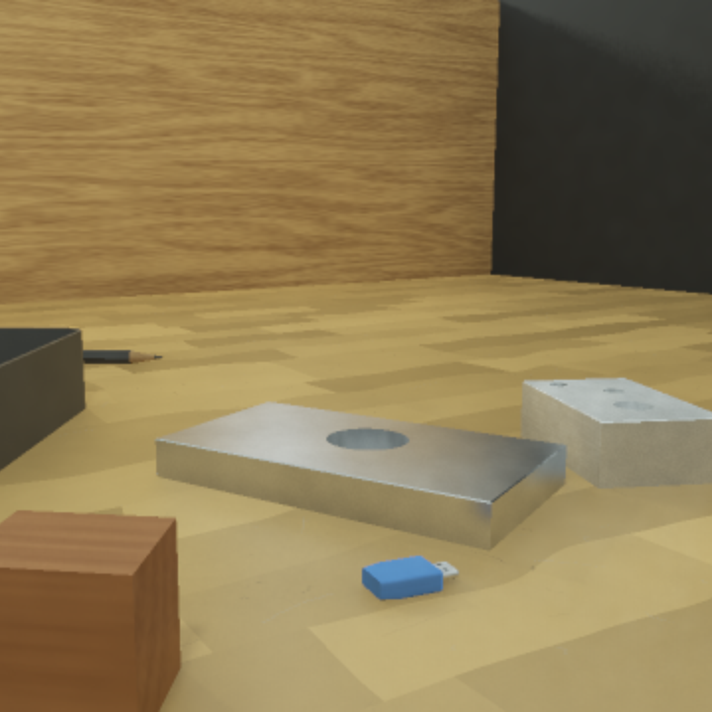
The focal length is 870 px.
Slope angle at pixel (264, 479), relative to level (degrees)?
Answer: 90
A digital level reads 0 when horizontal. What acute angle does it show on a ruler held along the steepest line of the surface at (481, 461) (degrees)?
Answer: 0
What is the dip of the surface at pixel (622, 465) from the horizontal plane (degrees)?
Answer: 90
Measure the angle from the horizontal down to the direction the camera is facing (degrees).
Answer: 10
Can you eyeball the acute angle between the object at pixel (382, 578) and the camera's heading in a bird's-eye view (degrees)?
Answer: 64
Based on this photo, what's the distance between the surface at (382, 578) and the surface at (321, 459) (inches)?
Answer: 3
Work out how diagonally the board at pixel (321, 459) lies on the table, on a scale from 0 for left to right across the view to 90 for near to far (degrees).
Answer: 29
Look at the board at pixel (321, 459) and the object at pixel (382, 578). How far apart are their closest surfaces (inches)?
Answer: 1
